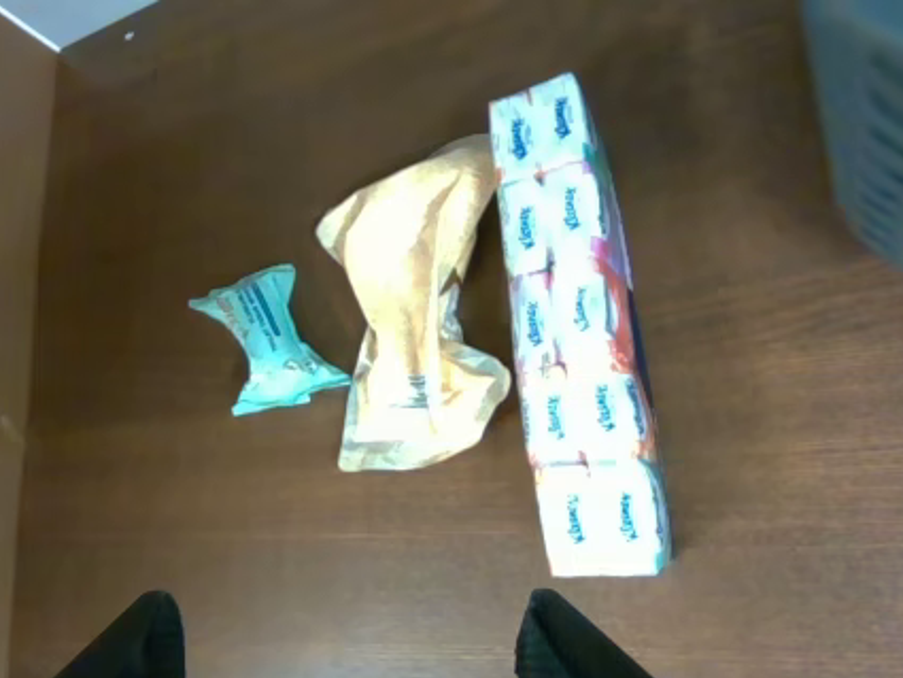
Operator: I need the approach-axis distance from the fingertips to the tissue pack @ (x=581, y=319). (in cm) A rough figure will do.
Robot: Around 26 cm
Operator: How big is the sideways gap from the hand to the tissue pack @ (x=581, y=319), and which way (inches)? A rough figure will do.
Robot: Right by 4 in
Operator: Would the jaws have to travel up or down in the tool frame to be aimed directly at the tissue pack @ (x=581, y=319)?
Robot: Down
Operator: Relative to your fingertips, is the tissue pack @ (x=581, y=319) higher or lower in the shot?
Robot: Higher
